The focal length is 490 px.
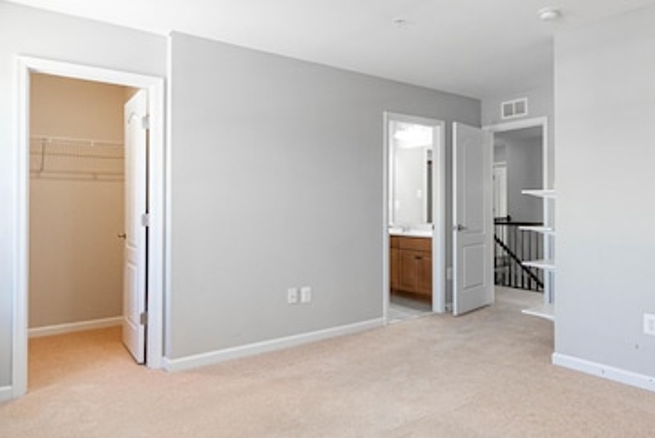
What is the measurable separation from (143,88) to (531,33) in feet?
9.45

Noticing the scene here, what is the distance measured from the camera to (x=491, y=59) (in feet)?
13.1

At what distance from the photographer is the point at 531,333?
14.0 feet

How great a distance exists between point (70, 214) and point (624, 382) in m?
4.83

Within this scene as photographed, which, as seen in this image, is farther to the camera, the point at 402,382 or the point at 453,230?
the point at 453,230

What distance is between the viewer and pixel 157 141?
147 inches

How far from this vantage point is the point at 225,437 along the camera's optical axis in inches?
105

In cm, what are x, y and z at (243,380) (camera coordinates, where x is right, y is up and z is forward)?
(-53, -108, 348)

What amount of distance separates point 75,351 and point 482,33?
4031 millimetres

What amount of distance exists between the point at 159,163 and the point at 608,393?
3407 millimetres

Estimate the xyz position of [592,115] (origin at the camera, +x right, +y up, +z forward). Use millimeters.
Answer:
(1851, 720, 3140)

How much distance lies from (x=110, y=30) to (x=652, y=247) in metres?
3.88

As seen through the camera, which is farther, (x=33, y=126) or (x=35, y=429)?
(x=33, y=126)

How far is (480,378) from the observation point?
324cm

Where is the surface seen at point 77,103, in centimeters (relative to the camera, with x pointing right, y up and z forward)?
(-225, 109, 493)

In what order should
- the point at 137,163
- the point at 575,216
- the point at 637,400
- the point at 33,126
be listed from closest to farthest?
1. the point at 637,400
2. the point at 575,216
3. the point at 137,163
4. the point at 33,126

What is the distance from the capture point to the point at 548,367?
3.37 m

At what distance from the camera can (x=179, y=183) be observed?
3.75 m

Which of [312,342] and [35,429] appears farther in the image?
[312,342]

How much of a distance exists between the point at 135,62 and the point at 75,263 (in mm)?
2210

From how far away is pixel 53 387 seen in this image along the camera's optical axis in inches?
139

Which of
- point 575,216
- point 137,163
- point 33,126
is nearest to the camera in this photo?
point 575,216

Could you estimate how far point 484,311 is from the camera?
528 centimetres
